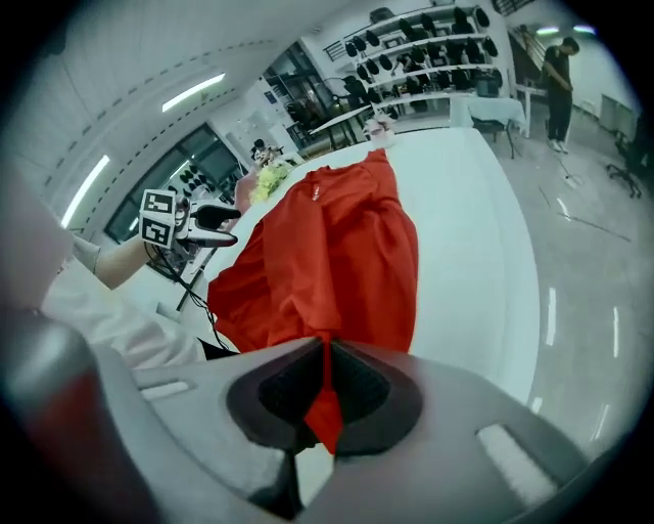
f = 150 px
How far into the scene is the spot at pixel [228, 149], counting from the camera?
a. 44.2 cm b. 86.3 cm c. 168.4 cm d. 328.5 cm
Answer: d
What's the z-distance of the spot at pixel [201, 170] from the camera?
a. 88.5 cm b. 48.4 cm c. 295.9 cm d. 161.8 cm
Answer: c
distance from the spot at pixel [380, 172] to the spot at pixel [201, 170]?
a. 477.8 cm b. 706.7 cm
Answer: a
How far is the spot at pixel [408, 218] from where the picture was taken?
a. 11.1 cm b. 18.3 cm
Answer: b
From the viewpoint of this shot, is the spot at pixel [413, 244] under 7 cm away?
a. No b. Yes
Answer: a
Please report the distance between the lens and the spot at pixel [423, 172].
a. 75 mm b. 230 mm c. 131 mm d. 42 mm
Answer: b
